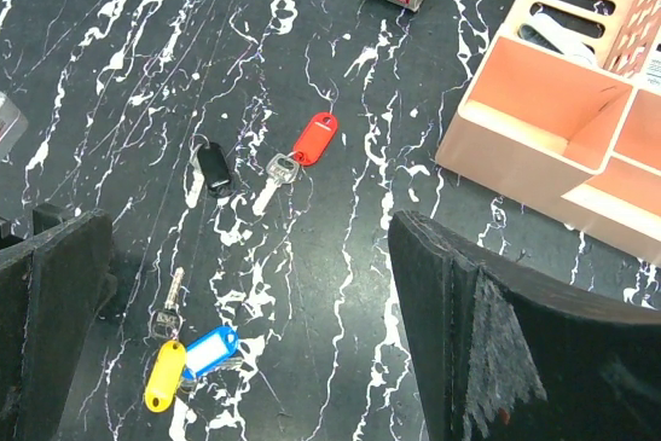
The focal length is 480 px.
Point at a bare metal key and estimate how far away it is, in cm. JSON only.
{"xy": [280, 169], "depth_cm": 37.8}
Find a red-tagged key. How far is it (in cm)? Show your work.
Pixel: (320, 129)
Edges: (299, 162), (332, 114)
Span in pixels = sqrt((332 - 299)**2 + (162 - 114)**2) = 58 px
Real span ~ 4.8 cm
Depth = focal length * real span / span in pixels = 480 * 4.8 / 58 = 39.7 cm
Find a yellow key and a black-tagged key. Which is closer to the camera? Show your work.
Yellow key: pixel (162, 384), depth ~ 33.3 cm
Black-tagged key: pixel (210, 157), depth ~ 38.5 cm
Compare the depths: 33.3 < 38.5
Closer: yellow key
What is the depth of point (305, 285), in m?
0.35
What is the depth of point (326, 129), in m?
0.38
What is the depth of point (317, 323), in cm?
33.8
